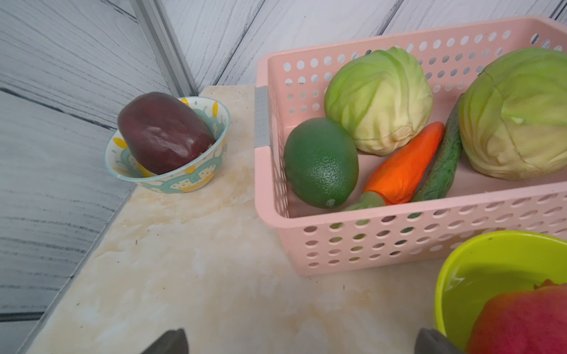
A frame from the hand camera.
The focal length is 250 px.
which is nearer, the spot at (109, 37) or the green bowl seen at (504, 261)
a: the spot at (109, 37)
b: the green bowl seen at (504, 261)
b

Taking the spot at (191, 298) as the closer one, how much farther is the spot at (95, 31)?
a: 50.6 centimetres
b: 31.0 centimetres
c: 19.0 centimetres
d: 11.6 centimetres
d

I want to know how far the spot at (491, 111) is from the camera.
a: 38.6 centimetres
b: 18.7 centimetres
b

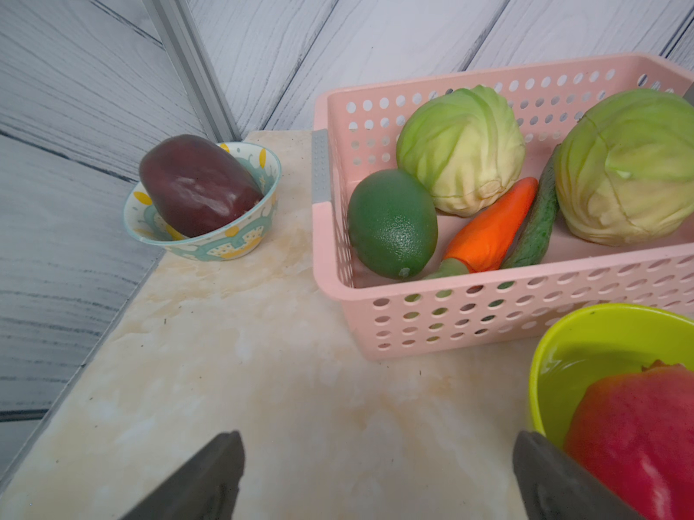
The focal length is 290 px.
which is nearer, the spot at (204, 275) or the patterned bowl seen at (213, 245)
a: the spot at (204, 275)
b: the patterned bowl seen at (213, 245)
b

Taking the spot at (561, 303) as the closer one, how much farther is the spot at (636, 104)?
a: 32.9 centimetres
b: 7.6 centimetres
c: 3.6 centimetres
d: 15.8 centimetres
c

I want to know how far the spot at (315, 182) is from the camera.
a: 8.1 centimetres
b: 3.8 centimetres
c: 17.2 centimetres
c

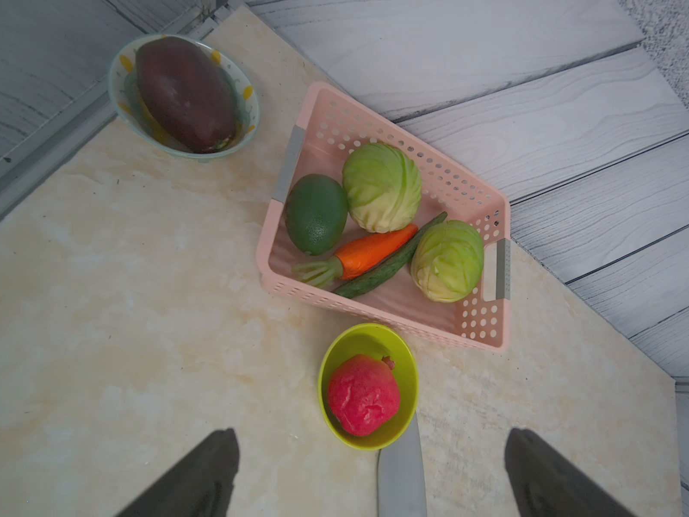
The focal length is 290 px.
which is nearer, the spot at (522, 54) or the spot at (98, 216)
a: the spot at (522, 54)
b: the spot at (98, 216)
b

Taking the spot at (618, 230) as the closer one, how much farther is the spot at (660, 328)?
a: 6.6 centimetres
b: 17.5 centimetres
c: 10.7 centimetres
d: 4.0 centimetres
c

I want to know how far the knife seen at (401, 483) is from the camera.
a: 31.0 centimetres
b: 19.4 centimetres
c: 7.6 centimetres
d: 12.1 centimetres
a

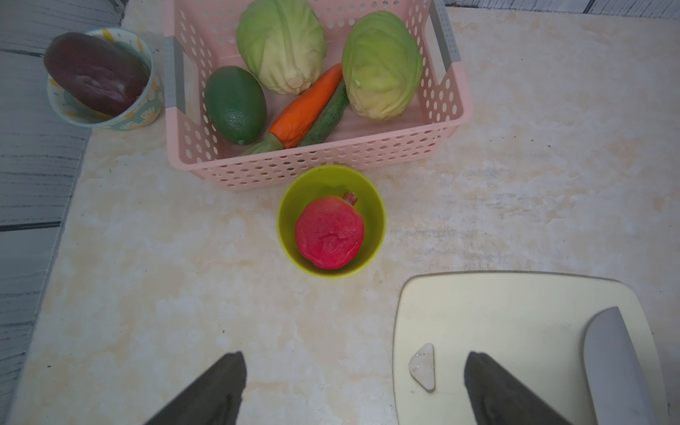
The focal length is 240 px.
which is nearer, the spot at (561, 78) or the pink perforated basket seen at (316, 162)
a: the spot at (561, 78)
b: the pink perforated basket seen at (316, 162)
b

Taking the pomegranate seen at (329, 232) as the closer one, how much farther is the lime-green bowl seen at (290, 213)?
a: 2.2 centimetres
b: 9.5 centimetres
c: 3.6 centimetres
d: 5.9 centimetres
c

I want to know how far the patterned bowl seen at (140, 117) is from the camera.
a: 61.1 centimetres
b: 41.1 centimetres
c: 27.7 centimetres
c

